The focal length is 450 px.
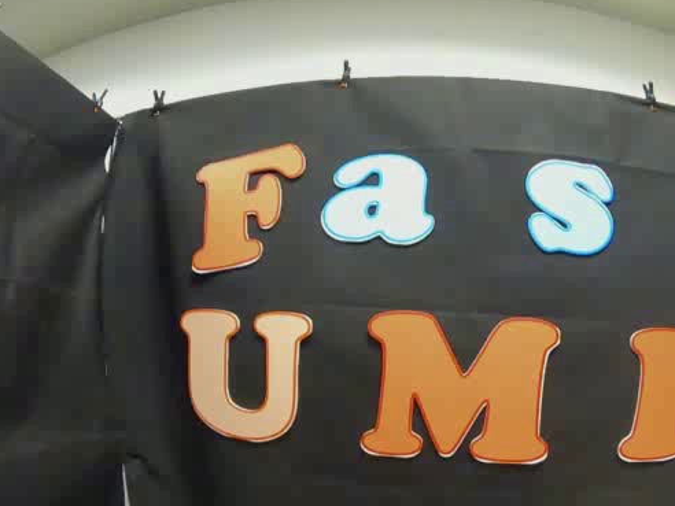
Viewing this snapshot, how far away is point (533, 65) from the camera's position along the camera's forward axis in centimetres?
104.3

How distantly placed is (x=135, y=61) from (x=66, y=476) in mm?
1429

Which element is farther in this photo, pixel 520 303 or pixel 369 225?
pixel 369 225

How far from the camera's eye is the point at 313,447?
823 mm

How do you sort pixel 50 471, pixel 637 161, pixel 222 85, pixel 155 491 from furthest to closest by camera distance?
1. pixel 222 85
2. pixel 155 491
3. pixel 637 161
4. pixel 50 471

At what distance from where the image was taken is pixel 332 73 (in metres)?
1.14

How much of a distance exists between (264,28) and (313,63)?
253mm

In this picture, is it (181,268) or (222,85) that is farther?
(222,85)

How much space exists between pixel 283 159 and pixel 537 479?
0.98 m

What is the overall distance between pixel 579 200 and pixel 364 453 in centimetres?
75.9

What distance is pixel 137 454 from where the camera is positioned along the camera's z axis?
950 mm

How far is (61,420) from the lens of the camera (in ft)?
2.61

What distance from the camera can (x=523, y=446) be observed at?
70.6cm

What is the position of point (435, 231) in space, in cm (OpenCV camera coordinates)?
(20.1, -5.6, 89.6)

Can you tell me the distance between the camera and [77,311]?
3.169 feet

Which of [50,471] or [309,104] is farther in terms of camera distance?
[309,104]

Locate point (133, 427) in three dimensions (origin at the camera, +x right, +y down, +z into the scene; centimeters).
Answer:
(-54.4, 48.2, 97.0)

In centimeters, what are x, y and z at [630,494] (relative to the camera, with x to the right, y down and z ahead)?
(60.0, 51.9, 61.1)

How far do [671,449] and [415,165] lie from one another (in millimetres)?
893

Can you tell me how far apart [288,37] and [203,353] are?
1.06 metres

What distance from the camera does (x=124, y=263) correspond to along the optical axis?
1085 millimetres

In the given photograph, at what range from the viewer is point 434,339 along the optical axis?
0.81 metres

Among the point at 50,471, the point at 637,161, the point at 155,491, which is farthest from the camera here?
the point at 155,491
